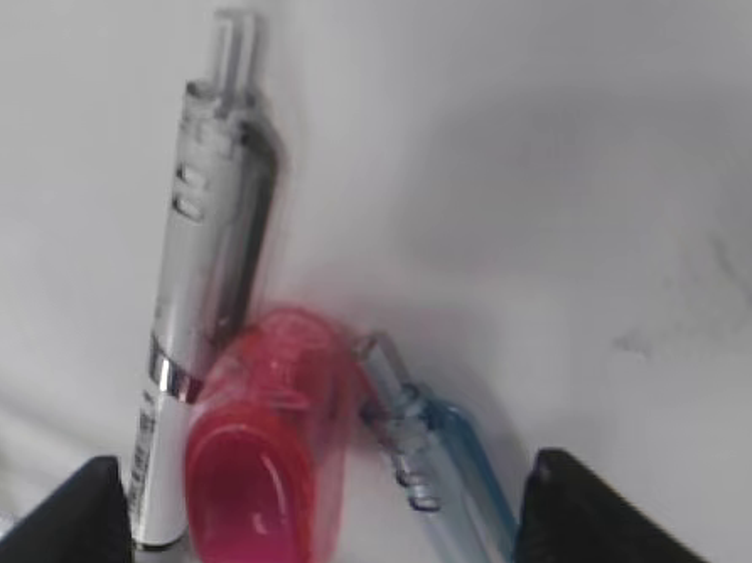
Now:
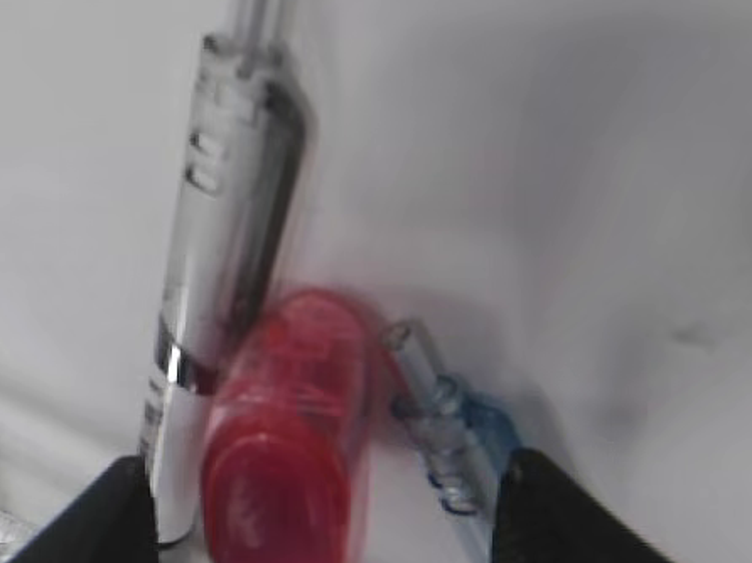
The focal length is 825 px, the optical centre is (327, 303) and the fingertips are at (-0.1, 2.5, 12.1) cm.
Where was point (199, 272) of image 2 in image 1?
[186, 290]
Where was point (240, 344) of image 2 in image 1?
[221, 353]
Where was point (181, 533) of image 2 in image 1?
[173, 536]
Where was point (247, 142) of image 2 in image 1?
[225, 174]
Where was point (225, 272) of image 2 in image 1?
[208, 290]
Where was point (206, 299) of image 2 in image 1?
[192, 314]
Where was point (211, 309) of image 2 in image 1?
[197, 324]
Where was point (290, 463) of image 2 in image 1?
[262, 452]
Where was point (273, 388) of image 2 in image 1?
[248, 386]
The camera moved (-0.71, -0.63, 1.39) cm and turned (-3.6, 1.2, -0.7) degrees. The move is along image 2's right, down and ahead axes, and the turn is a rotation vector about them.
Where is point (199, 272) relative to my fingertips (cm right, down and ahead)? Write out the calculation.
Match in image 1: (186, 290)
Lens distortion: small
With the camera's turn undone = (186, 290) rotated by (3.6, -1.2, 0.7) degrees = (168, 236)
Shift in y = 236 - 272 = -36 px
Pixels from centre = 236 - 303 = -67 px
Depth = (focal length · move down - pixels from centre · move ahead) / shift = (825 · (-0.63) - (-67) · 1.39) / (-36) = (-519.75 - (-93.13)) / (-36) = -426.62 / (-36) = 11.9 cm
Right of the camera = (x - centre x) · depth / focal length = (199 - 327) · 11.9 / 825 = -1.8 cm
Down from the camera = (y - centre y) · depth / focal length = (272 - 303) · 11.9 / 825 = -0.4 cm
From the fingertips = (right, down, depth) - fingertips = (-1.8, -0.4, 11.9) - (-0.1, 2.5, 12.1) = (-1.7, -2.9, -0.2) cm
Would closing now pinch that exact spot? no
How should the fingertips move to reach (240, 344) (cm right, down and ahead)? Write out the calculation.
Match in image 1: (221, 353)
Lens distortion: small
With the camera's turn undone = (221, 353) rotated by (3.6, -1.2, 0.7) degrees = (203, 300)
Shift in y = 300 - 344 = -44 px
Pixels from centre = 300 - 303 = -3 px
Depth = (focal length · move down - pixels from centre · move ahead) / shift = (825 · (-0.63) - (-3) · 1.39) / (-44) = (-519.75 - (-4.17)) / (-44) = -515.58 / (-44) = 11.7 cm
Right of the camera = (x - centre x) · depth / focal length = (240 - 327) · 11.7 / 825 = -1.2 cm
Down from the camera = (y - centre y) · depth / focal length = (344 - 303) · 11.7 / 825 = 0.6 cm
From the fingertips = (right, down, depth) - fingertips = (-1.2, 0.6, 11.7) - (-0.1, 2.5, 12.1) = (-1.1, -1.9, -0.4) cm
Would closing now pinch that exact spot? no
